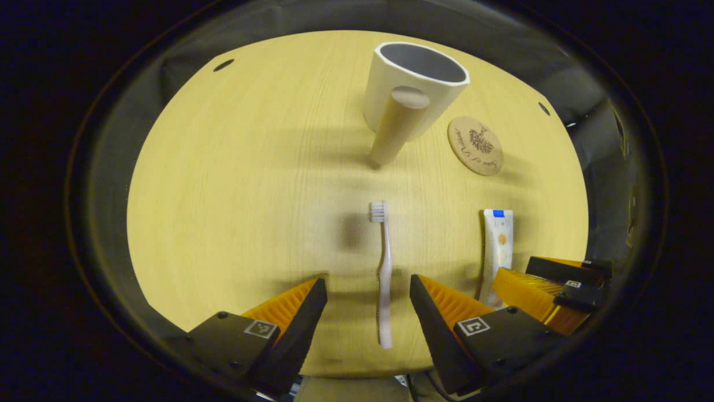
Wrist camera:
Query: At what distance from the camera does pixel (282, 77) appear?
(1) 457 millimetres
(2) 208 millimetres
(3) 676 millimetres
(4) 308 millimetres
Result: (2)
Query: At what distance from the camera does pixel (461, 107) appear?
(1) 216 millimetres
(2) 420 millimetres
Result: (1)
Query: At what distance from the camera does pixel (448, 189) appear?
(1) 90 millimetres
(2) 43 millimetres
(3) 190 millimetres
(4) 20 millimetres
Result: (3)
Query: At what distance from the camera does pixel (459, 314) appear?
(1) 77 millimetres
(2) 154 millimetres
Result: (1)
